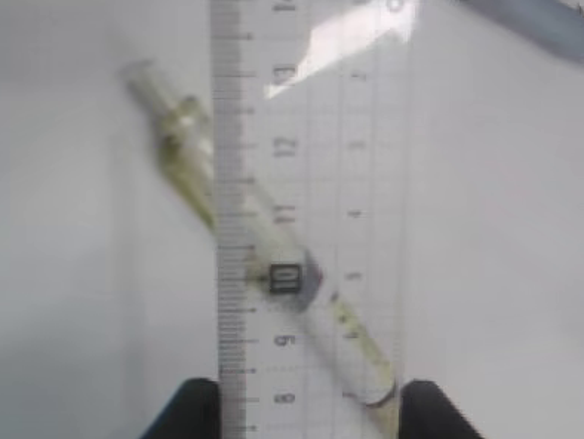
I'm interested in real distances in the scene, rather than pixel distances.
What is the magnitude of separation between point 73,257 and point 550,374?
13.7cm

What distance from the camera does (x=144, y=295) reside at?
0.161 metres

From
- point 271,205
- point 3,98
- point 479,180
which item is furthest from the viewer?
point 479,180

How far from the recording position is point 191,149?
6.17 inches

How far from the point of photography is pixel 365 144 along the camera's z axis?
0.347ft

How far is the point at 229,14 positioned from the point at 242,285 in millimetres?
38

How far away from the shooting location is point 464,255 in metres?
0.193

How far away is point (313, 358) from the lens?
0.359 ft

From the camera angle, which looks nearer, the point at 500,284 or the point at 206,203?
the point at 206,203

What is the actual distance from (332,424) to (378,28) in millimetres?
60

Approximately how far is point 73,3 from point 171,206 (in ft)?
0.150

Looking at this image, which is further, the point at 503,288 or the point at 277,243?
the point at 503,288

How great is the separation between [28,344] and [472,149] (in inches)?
4.62

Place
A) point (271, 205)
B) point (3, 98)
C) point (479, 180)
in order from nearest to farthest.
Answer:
point (271, 205) < point (3, 98) < point (479, 180)

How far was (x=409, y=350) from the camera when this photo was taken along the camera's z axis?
18.9cm

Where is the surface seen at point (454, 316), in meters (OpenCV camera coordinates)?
(0.043, 0.026, 0.193)

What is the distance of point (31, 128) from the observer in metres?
0.149

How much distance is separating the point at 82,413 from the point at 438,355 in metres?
0.091

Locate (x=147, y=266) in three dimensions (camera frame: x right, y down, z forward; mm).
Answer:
(-32, 10, 161)

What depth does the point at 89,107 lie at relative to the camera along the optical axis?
0.153 metres

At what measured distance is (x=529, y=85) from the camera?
0.196 m

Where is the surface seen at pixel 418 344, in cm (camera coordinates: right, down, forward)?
(3.3, 3.3, 19.0)

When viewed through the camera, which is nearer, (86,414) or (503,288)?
(86,414)
